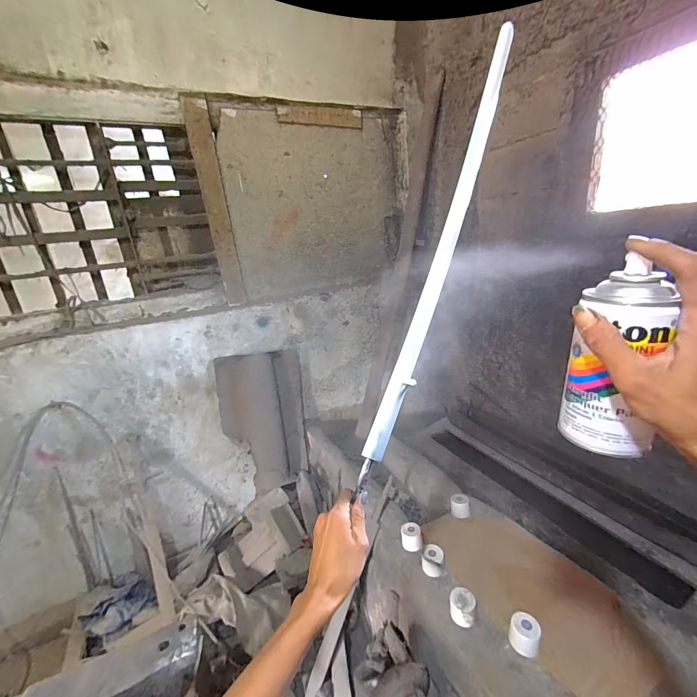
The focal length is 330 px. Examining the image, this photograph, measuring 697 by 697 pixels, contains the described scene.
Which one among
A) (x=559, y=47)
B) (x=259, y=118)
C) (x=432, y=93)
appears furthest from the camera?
(x=432, y=93)

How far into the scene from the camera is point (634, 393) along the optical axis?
0.734ft

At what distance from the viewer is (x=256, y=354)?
1.61 metres

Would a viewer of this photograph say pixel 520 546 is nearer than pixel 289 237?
Yes

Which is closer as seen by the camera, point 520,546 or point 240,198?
point 520,546

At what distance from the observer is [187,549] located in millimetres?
1722

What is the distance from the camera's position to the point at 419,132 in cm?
173.9

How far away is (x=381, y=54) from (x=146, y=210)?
4.466 feet

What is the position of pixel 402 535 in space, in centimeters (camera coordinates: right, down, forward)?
(17.9, 61.2, 108.5)

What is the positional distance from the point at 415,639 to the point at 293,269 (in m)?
1.53

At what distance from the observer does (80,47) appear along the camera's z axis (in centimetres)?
120.5

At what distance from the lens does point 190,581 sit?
1.47 meters

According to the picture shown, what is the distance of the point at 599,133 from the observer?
117.1 cm

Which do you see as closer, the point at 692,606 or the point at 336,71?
the point at 692,606

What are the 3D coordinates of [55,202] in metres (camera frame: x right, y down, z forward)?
(-1.175, -0.585, 1.354)

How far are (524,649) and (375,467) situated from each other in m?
0.90

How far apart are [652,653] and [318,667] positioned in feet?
3.31

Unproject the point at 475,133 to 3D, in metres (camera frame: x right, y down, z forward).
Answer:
(0.207, -0.348, 0.546)

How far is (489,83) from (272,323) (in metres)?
1.33

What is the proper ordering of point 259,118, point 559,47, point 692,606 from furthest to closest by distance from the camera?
1. point 259,118
2. point 559,47
3. point 692,606

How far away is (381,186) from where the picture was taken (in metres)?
1.86

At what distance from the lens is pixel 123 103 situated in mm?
1325

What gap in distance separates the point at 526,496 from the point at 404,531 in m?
0.77
